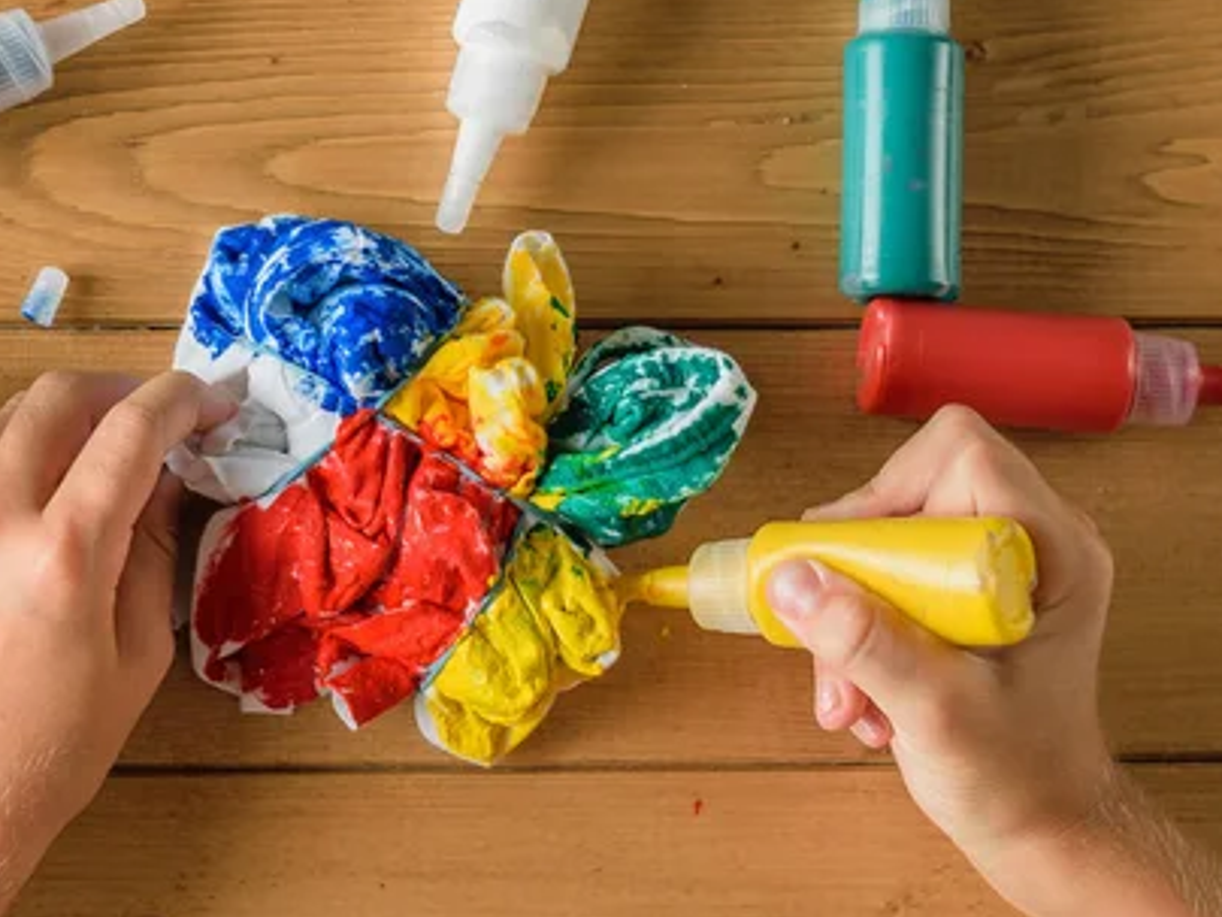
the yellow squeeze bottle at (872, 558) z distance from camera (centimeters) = 77
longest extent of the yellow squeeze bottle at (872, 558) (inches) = 4
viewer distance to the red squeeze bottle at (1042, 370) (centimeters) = 89
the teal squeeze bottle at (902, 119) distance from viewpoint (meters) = 0.89
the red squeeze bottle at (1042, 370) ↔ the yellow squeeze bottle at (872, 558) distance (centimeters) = 15
